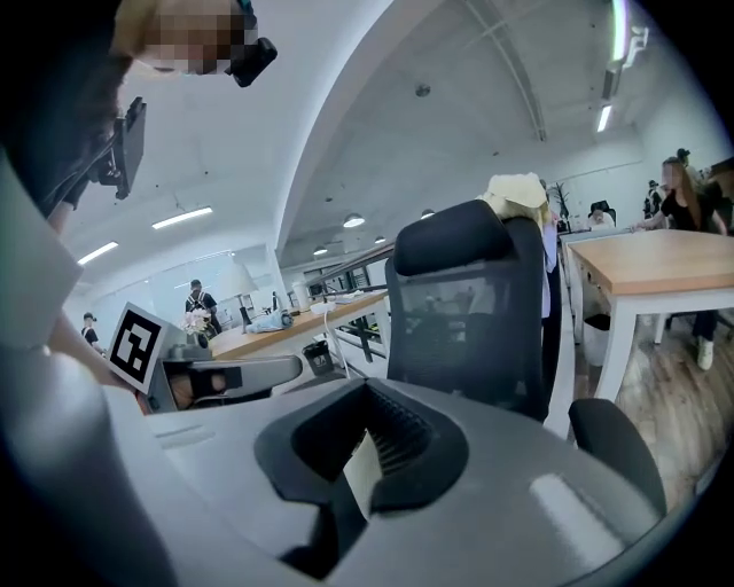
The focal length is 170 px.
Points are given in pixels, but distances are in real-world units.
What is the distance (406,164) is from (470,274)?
471.5 centimetres

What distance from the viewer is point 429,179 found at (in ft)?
15.39

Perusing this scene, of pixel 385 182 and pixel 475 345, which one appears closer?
pixel 475 345

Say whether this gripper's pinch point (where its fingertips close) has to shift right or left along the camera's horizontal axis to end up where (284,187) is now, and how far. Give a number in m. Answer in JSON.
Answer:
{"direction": "left", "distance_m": 1.147}

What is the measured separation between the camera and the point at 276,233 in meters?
3.40

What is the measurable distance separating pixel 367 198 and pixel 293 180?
13.192ft

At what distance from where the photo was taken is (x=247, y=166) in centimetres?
252.6

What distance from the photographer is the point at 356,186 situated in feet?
14.19

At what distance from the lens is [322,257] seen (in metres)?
6.45

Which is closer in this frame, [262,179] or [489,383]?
[489,383]

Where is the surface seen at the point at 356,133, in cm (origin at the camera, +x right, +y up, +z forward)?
(-21.5, 294.7, 251.6)

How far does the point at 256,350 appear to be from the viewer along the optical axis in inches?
21.26

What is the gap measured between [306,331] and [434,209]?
6.21 m

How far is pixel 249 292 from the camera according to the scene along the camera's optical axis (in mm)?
779

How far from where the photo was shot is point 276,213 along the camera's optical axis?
3.01 meters

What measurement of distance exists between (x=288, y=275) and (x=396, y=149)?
517.8 centimetres

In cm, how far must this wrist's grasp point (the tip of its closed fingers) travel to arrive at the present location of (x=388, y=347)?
79.0

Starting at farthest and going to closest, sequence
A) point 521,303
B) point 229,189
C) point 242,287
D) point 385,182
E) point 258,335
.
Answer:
point 385,182 → point 229,189 → point 242,287 → point 258,335 → point 521,303

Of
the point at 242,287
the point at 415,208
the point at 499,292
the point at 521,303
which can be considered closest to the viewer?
the point at 521,303

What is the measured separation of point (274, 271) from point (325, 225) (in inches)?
109.41

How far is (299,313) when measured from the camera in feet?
2.88

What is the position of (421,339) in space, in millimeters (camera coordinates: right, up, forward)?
(163, -142, 504)

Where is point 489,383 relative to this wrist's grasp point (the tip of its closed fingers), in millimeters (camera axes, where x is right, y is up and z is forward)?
(311, -173, 246)

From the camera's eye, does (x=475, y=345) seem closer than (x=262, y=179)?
Yes

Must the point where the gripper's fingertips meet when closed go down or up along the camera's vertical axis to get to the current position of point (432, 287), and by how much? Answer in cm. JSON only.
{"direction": "up", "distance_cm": 7.2}

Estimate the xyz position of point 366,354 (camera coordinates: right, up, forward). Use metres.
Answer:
(-0.012, -0.543, 1.474)

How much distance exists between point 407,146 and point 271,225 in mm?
3764
